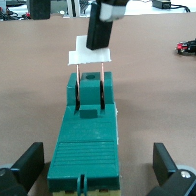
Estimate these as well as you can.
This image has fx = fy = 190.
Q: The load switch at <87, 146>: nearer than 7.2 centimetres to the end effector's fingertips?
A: Yep.
